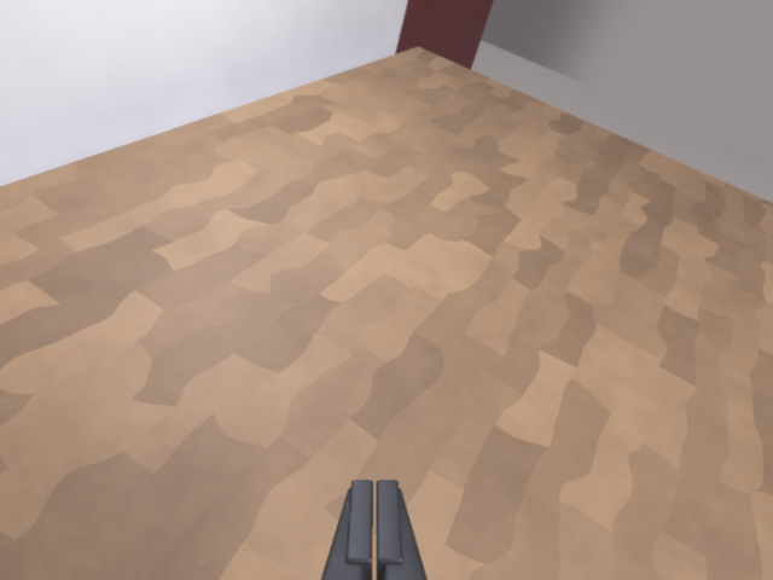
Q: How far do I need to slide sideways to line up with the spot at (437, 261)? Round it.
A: 0.06 m right
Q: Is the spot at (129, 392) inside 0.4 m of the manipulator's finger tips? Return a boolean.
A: true
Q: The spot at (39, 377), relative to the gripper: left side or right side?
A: left
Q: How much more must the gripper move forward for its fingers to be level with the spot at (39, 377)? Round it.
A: approx. 0.18 m
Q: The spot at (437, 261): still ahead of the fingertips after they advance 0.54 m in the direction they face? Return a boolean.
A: false
